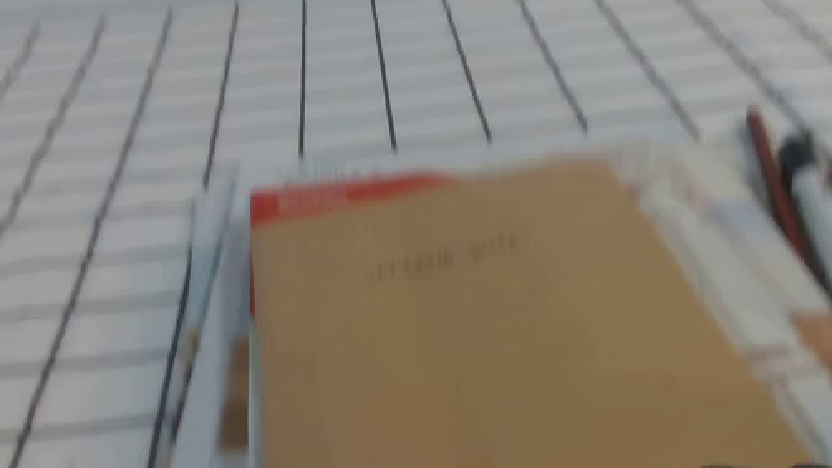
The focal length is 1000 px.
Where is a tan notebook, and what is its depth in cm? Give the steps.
Location: (504, 384)
Opposite edges: (264, 445), (729, 345)
Size in pixels = sqrt((729 - 264)^2 + (445 - 345)^2) = 476 px
True size ≈ 13.9 cm
Depth = focal length * true size / size in pixels = 1000 * 13.9 / 476 = 29.2 cm
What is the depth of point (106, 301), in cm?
42.0
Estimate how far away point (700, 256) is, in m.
0.35
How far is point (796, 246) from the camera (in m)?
0.38
